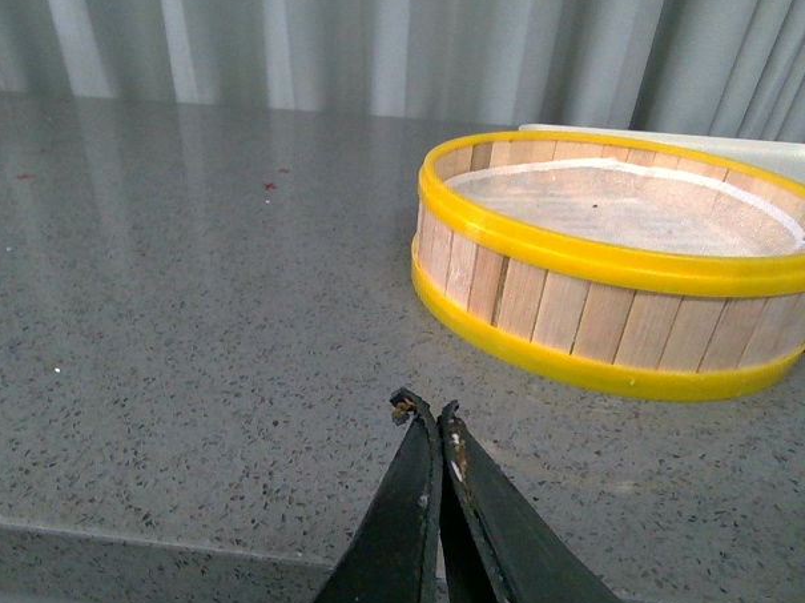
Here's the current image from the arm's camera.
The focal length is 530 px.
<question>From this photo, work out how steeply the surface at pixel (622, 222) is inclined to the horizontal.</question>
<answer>around 1°</answer>
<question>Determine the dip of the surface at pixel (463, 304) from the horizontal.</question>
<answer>around 83°</answer>
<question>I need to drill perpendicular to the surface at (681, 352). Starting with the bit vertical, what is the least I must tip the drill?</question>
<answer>around 89°</answer>
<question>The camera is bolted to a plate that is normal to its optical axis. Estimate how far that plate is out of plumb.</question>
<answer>around 29°</answer>
